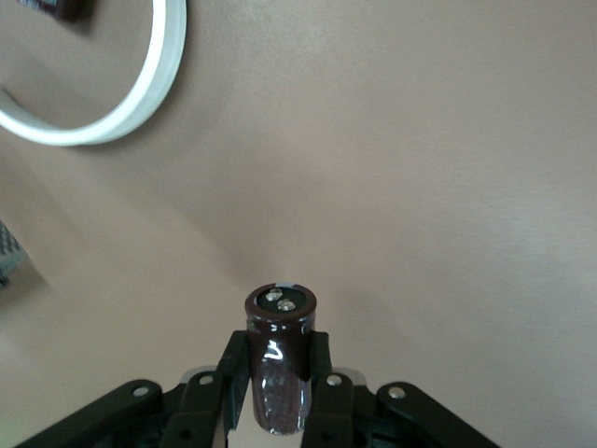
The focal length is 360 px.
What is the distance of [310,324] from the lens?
152 millimetres

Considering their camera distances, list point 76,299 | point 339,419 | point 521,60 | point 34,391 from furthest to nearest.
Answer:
point 34,391 > point 76,299 > point 521,60 > point 339,419

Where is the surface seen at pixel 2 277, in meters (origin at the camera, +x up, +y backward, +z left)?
(-0.038, -0.275, 0.230)

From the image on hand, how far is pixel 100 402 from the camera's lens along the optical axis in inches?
4.10

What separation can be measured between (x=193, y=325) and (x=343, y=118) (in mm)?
184

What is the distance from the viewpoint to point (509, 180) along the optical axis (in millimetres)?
207

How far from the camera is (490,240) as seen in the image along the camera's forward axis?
0.715 feet

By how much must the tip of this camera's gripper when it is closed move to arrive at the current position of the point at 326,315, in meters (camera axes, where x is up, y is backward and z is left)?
(0.001, -0.086, -0.028)

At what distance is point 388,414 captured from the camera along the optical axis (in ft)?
0.342

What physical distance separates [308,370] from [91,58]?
0.232 meters

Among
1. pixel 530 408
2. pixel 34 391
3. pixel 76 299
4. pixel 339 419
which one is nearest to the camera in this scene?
pixel 339 419

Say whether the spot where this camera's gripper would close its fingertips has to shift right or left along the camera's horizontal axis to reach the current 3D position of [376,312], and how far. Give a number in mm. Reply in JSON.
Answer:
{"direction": "right", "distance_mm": 61}

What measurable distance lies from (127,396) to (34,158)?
0.757 feet

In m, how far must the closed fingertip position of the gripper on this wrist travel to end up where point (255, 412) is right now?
0.026

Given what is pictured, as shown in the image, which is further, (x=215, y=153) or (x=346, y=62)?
(x=215, y=153)

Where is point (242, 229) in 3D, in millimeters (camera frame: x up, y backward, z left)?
(-1, -243, 39)

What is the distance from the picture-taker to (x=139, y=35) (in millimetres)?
222

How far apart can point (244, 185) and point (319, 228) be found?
56mm

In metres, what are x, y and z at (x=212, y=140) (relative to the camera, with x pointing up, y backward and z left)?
(0.056, -0.231, 0.057)

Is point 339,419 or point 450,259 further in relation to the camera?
point 450,259

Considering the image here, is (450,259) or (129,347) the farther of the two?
(129,347)

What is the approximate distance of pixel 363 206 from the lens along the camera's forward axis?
225 millimetres

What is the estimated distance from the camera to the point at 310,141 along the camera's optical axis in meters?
0.220

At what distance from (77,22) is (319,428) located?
27.0 cm

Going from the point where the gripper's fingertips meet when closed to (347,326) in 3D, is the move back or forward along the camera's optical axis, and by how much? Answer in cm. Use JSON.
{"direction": "forward", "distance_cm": 8.6}

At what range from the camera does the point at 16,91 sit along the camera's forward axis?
0.810 feet

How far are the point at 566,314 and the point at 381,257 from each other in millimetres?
119
